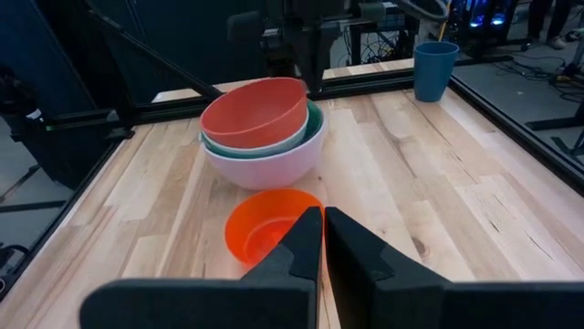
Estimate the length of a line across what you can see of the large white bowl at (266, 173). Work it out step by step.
Real span ≈ 14.6 cm
Edge pixels: (219, 172), (323, 141)
Span in pixels = √((323 - 219)² + (172 - 141)²) = 109 px
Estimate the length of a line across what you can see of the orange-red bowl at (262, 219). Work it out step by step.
Real span ≈ 11.3 cm
Edge pixels: (229, 250), (300, 191)
Span in pixels = √((300 - 229)² + (250 - 191)²) = 92 px
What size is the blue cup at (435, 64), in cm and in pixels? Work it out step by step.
Real span ≈ 11.5 cm
Edge pixels: (435, 101), (436, 42)
Span in pixels = √((436 - 435)² + (101 - 42)²) = 59 px
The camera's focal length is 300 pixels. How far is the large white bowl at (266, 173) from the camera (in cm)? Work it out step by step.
Depth = focal length × real span / span in pixels = 300 × 14.6 / 109 = 40.2 cm
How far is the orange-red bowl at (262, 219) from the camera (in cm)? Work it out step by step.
Depth = focal length × real span / span in pixels = 300 × 11.3 / 92 = 36.8 cm
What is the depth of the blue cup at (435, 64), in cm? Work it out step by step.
Depth = focal length × real span / span in pixels = 300 × 11.5 / 59 = 58.5 cm
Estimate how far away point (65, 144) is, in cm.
181.4
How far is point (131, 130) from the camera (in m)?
0.657
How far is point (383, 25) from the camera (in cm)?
250.1
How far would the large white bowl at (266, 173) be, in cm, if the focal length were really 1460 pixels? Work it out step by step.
Depth = focal length × real span / span in pixels = 1460 × 14.6 / 109 = 195.6 cm
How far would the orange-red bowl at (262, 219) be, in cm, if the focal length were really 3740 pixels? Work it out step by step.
Depth = focal length × real span / span in pixels = 3740 × 11.3 / 92 = 459.4 cm
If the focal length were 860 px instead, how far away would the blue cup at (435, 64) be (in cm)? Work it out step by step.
Depth = focal length × real span / span in pixels = 860 × 11.5 / 59 = 167.6 cm
